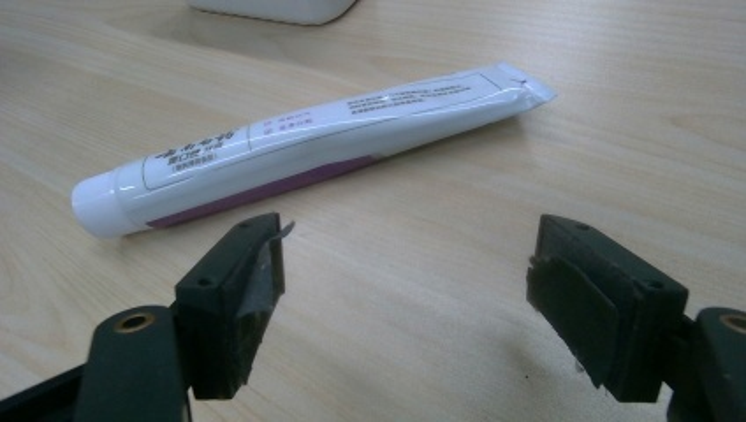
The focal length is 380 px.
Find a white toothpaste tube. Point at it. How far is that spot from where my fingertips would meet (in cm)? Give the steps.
Where the fingertips would meet: at (402, 240), depth ~ 11.2 cm
White toothpaste tube: at (307, 145), depth ~ 15.3 cm
Forward = object depth - fingertip depth = 15.3 - 11.2 = 4.1 cm
Right of the fingertips ~ -3.5 cm
Down from the fingertips ~ -3.5 cm
Straight-line distance = sqrt(forward**2 + right**2 + down**2) = sqrt(4.1**2 + (-3.5)**2 + (-3.5)**2) = 6.4 cm
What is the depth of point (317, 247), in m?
0.156
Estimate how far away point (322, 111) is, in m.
0.158
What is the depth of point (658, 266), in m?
0.129
